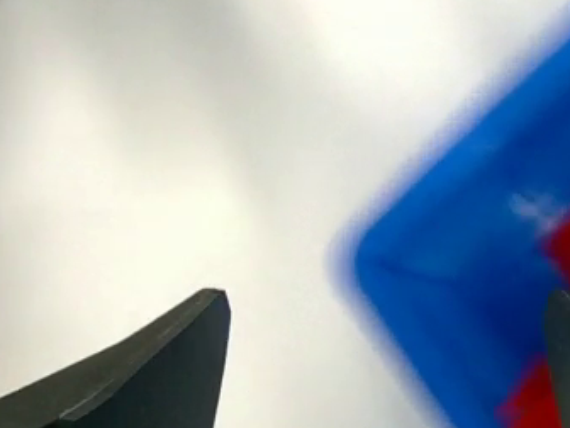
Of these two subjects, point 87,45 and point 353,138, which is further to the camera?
point 87,45

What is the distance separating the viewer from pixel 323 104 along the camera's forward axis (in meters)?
0.325

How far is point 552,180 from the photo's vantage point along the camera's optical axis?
0.235 meters

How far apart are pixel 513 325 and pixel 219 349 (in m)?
0.133

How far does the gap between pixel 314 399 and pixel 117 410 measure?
0.215 metres

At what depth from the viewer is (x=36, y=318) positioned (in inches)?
16.31

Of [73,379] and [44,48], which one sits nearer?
[73,379]

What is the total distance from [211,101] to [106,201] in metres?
0.087

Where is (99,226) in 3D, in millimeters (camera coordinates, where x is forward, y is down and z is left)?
(399, 7, 103)

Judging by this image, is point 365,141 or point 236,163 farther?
point 236,163

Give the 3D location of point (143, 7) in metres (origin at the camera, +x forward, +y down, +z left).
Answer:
(0.417, -0.124, 0.083)

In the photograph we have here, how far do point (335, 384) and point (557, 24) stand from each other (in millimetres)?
181

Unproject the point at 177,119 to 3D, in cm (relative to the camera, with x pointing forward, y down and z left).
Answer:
(38.1, -5.2, 5.7)

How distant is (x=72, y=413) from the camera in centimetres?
8.5

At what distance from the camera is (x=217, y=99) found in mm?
366

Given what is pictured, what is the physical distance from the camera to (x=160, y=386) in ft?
0.356

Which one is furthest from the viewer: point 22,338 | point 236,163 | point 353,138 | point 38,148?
point 38,148

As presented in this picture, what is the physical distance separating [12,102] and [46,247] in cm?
11.2

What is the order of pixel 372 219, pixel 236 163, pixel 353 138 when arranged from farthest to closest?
pixel 236 163, pixel 353 138, pixel 372 219

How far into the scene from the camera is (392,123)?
301 millimetres

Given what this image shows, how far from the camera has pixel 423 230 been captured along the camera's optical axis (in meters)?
0.215

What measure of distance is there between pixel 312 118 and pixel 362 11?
0.057m

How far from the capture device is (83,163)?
1.373 ft
